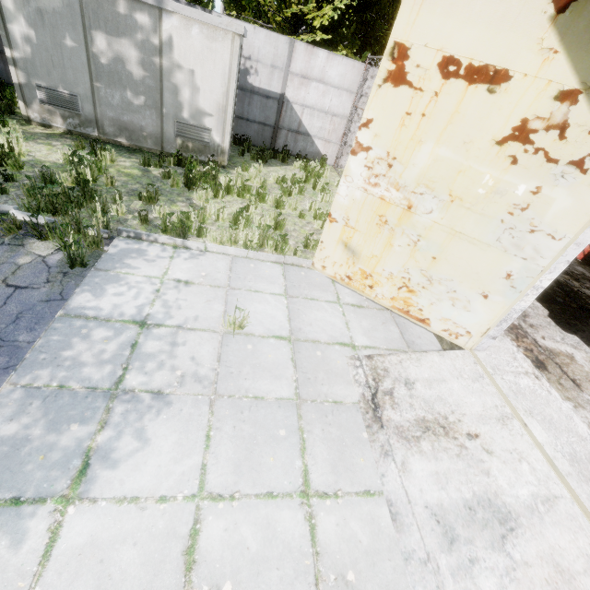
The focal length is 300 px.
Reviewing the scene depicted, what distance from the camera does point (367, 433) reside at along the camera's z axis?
11.4 ft

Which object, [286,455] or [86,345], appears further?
[86,345]

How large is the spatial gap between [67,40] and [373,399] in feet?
34.4

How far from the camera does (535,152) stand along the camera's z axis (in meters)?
3.16

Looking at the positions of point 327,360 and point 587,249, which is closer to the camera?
point 327,360

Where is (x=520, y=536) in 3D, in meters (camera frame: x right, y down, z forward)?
(2.12, 2.27, 2.77)

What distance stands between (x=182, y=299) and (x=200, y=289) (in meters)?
0.35

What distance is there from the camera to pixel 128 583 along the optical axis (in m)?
2.09

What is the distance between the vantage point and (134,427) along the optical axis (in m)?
2.89

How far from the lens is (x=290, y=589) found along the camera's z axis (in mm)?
2279

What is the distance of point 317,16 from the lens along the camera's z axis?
10820mm

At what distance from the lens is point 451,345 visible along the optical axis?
16.1 feet

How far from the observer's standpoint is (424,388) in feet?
13.1

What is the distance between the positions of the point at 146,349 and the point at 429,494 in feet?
11.5

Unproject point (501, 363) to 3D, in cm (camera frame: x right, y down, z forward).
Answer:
(313, 104, 449)

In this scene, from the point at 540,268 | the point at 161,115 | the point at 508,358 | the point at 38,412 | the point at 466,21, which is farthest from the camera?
the point at 161,115

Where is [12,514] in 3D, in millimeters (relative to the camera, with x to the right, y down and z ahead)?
(-2118, 1648, 2211)

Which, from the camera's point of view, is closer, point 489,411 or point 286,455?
point 286,455

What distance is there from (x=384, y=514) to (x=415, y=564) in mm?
402

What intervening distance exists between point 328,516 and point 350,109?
13.4 meters

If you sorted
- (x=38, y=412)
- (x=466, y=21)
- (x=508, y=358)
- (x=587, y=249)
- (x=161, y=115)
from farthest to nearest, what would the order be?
(x=587, y=249), (x=161, y=115), (x=508, y=358), (x=466, y=21), (x=38, y=412)

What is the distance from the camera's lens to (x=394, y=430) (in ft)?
11.5

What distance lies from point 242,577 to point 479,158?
467 centimetres
